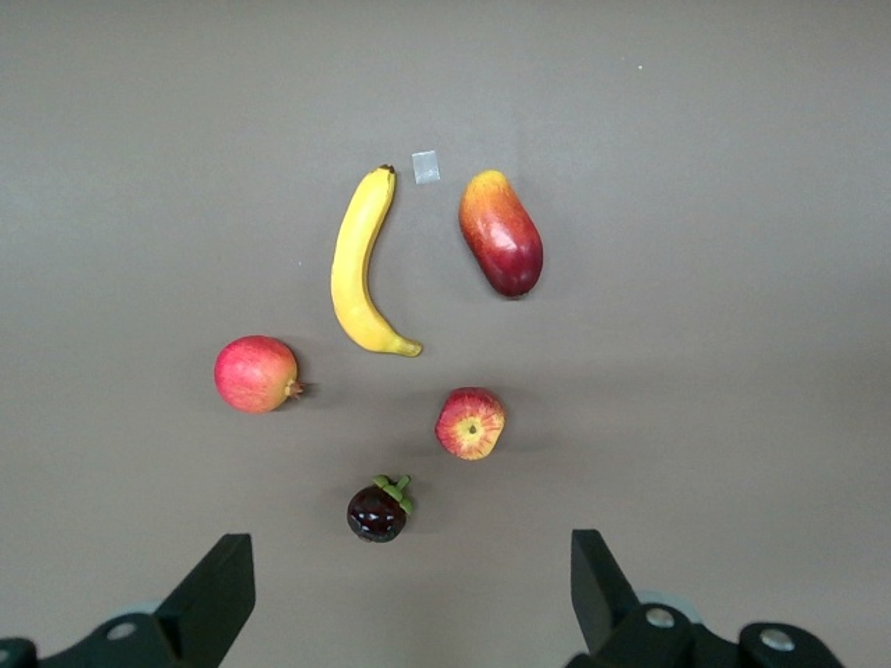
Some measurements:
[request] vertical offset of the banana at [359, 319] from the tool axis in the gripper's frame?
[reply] Up 5.0 cm.
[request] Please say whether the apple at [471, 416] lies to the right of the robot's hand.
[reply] Yes.
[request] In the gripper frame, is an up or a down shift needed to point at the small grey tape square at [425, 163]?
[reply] Up.
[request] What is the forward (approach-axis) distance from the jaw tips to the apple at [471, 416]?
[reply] 34.8 cm.
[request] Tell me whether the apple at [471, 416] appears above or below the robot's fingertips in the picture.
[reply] Above.
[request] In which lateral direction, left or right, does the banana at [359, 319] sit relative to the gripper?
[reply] Left.
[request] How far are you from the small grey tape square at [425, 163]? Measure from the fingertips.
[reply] 44.4 cm.
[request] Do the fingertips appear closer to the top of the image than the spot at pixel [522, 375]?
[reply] No.
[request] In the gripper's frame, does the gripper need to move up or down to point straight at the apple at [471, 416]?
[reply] Down.
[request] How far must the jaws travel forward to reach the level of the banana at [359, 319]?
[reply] 37.5 cm.
